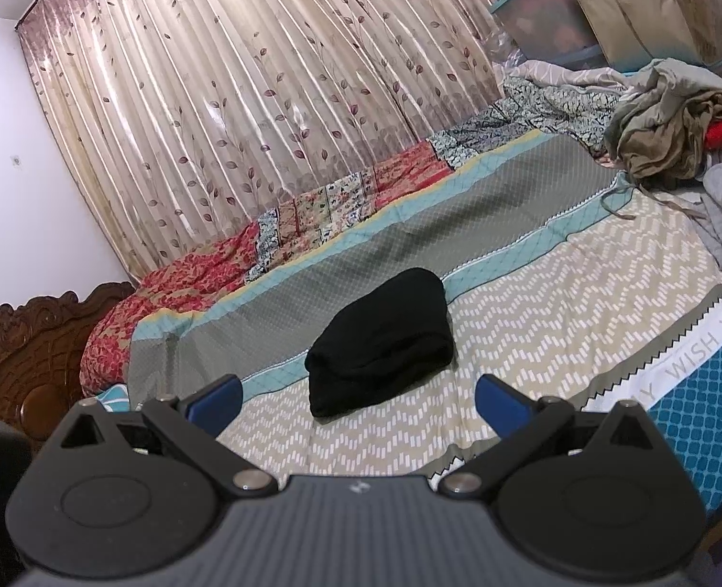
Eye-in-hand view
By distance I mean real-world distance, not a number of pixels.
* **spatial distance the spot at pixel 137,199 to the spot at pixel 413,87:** 134.0 centimetres.
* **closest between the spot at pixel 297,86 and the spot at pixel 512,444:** The spot at pixel 512,444.
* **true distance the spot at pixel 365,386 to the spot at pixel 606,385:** 28.5 centimetres.
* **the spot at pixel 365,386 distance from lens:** 44.2 centimetres.
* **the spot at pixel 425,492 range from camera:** 5.4 centimetres.
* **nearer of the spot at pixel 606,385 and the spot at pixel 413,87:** The spot at pixel 606,385.
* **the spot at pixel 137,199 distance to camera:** 141.3 centimetres.
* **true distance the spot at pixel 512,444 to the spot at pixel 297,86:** 150.3 centimetres.
